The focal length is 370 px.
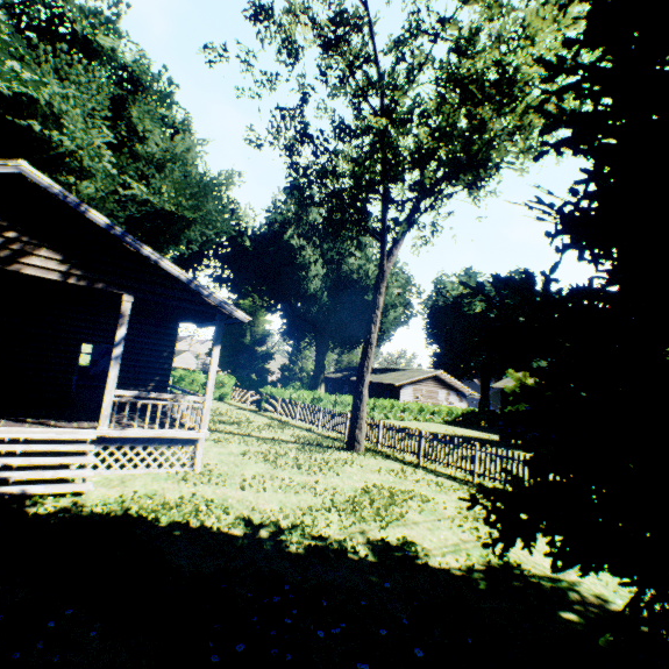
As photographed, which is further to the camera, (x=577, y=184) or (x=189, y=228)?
(x=189, y=228)

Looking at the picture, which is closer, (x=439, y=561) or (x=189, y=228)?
(x=439, y=561)

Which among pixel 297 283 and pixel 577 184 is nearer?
pixel 577 184

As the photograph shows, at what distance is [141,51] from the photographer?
27.5m

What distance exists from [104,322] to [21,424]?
5.21 meters

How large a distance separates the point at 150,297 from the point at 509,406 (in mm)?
8895

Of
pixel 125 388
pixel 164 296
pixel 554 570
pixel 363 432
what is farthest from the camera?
pixel 363 432

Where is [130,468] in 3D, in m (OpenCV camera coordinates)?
(-5.24, 3.44, 9.38)

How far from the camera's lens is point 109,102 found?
26220mm

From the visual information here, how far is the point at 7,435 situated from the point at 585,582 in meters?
11.7

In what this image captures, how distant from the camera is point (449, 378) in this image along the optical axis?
150 feet

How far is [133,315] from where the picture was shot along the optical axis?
13.9m

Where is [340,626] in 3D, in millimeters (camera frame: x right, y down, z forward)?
(67, 3620, 4611)

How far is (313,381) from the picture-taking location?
48485 millimetres

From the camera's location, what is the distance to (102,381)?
21.7 metres

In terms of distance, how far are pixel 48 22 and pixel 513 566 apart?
37.3 metres

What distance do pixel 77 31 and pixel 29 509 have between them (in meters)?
33.5

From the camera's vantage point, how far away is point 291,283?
38.6 metres

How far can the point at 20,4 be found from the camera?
75.6 feet

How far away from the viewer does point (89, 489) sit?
7457mm

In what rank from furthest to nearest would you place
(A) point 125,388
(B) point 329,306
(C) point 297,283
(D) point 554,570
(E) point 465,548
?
(B) point 329,306 > (C) point 297,283 > (A) point 125,388 > (E) point 465,548 > (D) point 554,570

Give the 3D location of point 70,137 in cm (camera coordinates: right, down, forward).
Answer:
(-1331, -990, 1833)

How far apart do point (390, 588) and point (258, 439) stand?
37.1 ft
